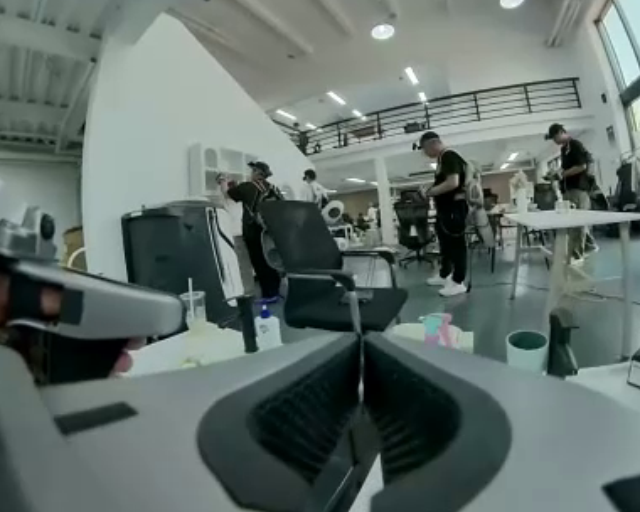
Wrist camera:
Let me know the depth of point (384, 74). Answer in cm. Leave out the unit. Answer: 529.6
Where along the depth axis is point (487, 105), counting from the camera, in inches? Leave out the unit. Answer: 170.7
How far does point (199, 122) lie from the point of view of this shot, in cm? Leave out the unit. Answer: 291.8
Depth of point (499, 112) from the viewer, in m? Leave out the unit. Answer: 4.254
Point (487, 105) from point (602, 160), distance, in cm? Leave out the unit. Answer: 285.1
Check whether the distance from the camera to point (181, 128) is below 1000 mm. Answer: No.
